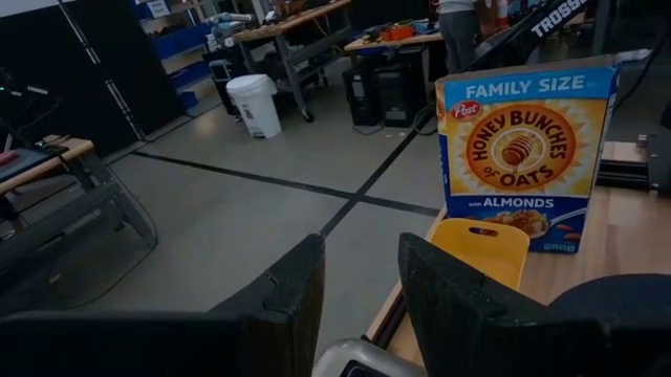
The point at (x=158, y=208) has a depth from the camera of two hundred ninety centimetres.
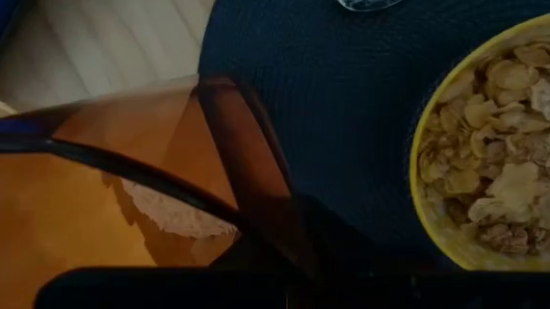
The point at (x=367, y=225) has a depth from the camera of twenty centimetres.
